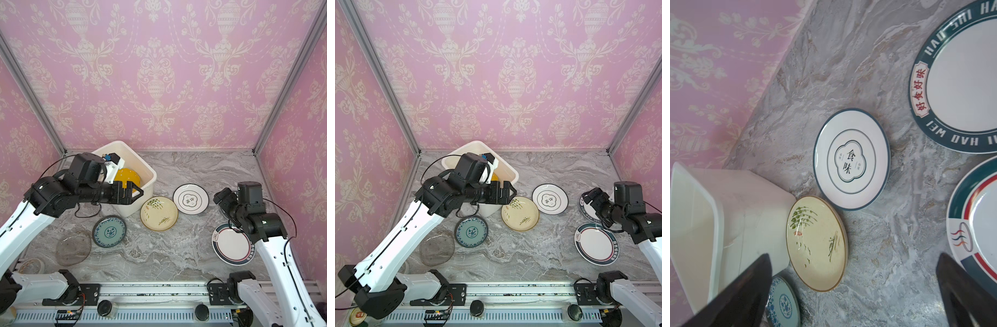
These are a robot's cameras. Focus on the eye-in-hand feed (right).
Is the round white dark-rimmed plate at pixel (x=991, y=76) left or right of the gripper, and by how much?
Answer: Something like 18.0 centimetres to the right.
From the tips of the fingers, how far forward along the approach axis is the round white dark-rimmed plate at pixel (x=991, y=76)?
Answer: The round white dark-rimmed plate at pixel (x=991, y=76): 19.1 centimetres.
Need the vertical delta between the gripper's pointing axis and the round white dark-rimmed plate at pixel (x=991, y=76) in gripper coordinates.
Answer: Moving 7.1 centimetres up aligns it.
